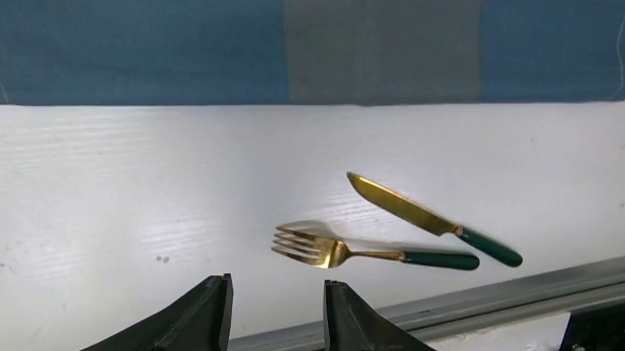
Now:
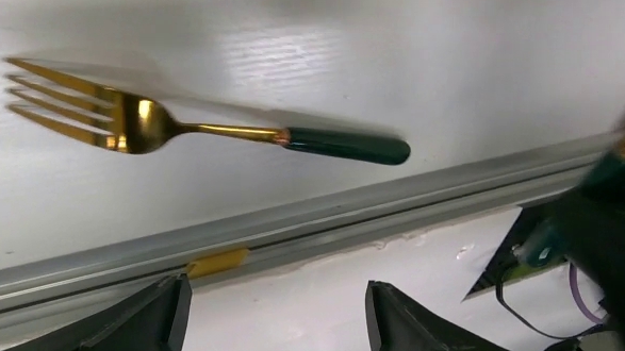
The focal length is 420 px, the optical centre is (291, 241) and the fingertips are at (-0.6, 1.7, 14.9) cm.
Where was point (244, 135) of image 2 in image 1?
[381, 256]
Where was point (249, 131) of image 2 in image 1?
[383, 254]
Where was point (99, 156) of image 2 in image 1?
[307, 271]
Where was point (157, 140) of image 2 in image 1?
[342, 260]
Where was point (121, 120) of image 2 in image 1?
[328, 251]
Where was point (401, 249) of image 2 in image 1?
[477, 342]
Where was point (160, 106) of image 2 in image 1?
[344, 244]
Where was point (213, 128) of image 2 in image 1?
[366, 253]
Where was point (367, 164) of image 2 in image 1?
[451, 273]
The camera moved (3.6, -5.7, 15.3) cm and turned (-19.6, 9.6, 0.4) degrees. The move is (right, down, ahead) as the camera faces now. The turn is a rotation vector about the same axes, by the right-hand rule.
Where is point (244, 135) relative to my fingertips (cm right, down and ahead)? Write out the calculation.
Match in image 1: (381, 256)
Lens distortion: small
With the camera's turn undone = (381, 256) rotated by (19.6, -9.6, -0.4) degrees = (311, 109)
Shift in x = 311 - 244 = 67 px
Pixels from centre = 311 - 291 = 20 px
Depth = (focal length × move right - pixels from centre × move ahead) / shift = (420 × 3.6 - 20 × 15.3) / 67 = (1512 - 306) / 67 = 1206 / 67 = 18.0 cm
Right of the camera = (x - centre x) × depth / focal length = (244 - 291) × 18.0 / 420 = -2.0 cm
Down from the camera = (y - centre y) × depth / focal length = (135 - 241) × 18.0 / 420 = -4.5 cm
From the fingertips = (right, down, depth) - fingertips = (-2.0, -4.5, 18.0) - (-0.6, 1.7, 14.9) = (-1.4, -6.2, 3.1) cm
Would the fingertips close on that exact spot? no
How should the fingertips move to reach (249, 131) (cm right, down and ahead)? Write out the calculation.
Match in image 1: (383, 254)
Lens distortion: small
With the camera's turn undone = (383, 254) rotated by (19.6, -9.6, -0.4) degrees = (313, 107)
Shift in x = 313 - 249 = 64 px
Pixels from centre = 313 - 291 = 22 px
Depth = (focal length × move right - pixels from centre × move ahead) / shift = (420 × 3.6 - 22 × 15.3) / 64 = (1512 - 336.6) / 64 = 1175.4 / 64 = 18.4 cm
Right of the camera = (x - centre x) × depth / focal length = (249 - 291) × 18.4 / 420 = -1.8 cm
Down from the camera = (y - centre y) × depth / focal length = (131 - 241) × 18.4 / 420 = -4.8 cm
From the fingertips = (right, down, depth) - fingertips = (-1.8, -4.8, 18.4) - (-0.6, 1.7, 14.9) = (-1.2, -6.5, 3.5) cm
Would the fingertips close on that exact spot? no
